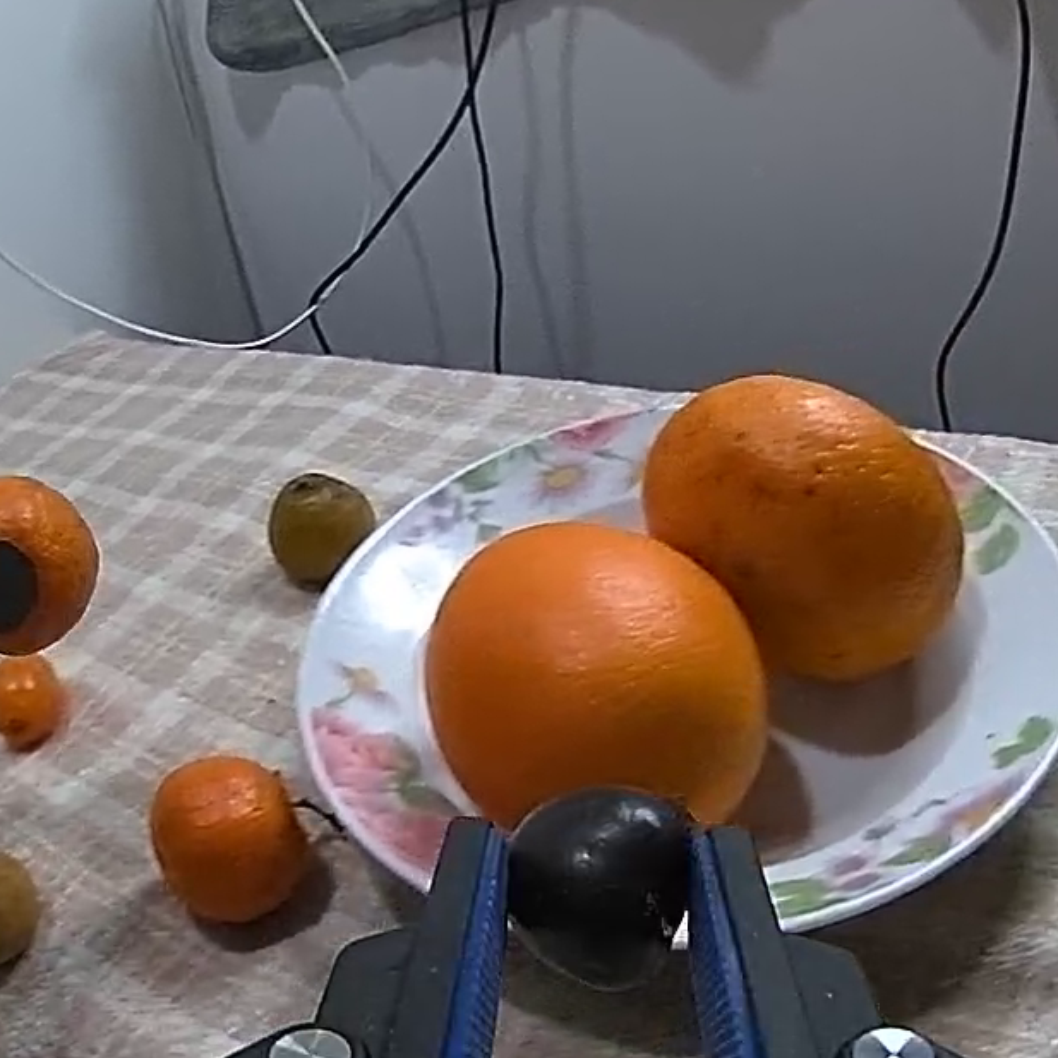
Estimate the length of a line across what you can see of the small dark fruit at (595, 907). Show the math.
Actual span ≈ 2.3 cm
Endpoints: (589, 984), (606, 790)
Apparent span = √((606 - 589)² + (984 - 790)²) = 195 px
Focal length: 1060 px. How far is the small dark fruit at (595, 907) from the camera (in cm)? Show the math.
Distance from the camera = focal length · actual span / apparent span = 1060 · 2.3 / 195 = 12.5 cm
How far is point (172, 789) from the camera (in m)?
0.21
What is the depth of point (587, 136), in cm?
49.6
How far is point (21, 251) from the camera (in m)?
0.52
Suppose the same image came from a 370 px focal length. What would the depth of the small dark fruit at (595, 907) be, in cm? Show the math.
Distance from the camera = focal length · actual span / apparent span = 370 · 2.3 / 195 = 4.4 cm
